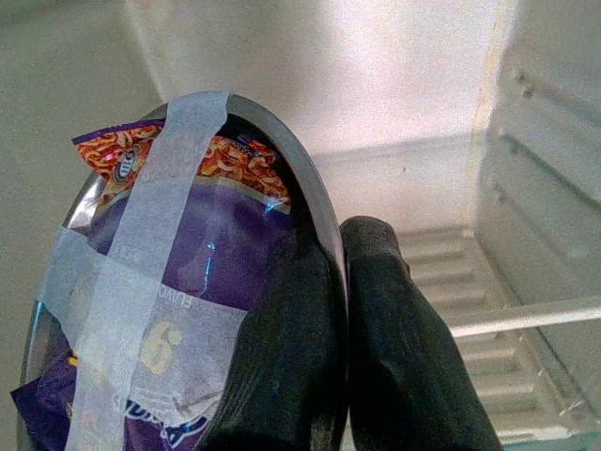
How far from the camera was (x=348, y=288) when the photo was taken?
2.96 inches

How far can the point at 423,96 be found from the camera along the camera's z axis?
352 mm

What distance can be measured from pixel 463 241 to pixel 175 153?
42.6 centimetres

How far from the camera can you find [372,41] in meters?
0.322

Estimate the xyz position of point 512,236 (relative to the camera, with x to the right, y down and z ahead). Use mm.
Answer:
(221, 15, 389)

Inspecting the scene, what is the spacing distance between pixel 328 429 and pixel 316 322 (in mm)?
17

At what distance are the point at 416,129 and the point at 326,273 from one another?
337 mm

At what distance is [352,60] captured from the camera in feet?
1.083

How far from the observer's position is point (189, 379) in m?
0.098

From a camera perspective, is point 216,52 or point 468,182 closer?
point 216,52

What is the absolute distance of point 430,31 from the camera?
1.052ft

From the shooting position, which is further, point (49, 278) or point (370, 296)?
point (49, 278)

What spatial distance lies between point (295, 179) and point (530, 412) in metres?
0.343

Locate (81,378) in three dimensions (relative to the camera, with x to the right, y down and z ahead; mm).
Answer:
(-65, 47, 111)

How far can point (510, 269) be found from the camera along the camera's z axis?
1.317 feet

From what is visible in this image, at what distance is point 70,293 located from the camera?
0.417 ft

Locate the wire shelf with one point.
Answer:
[507, 315]

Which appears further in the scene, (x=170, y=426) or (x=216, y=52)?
(x=216, y=52)
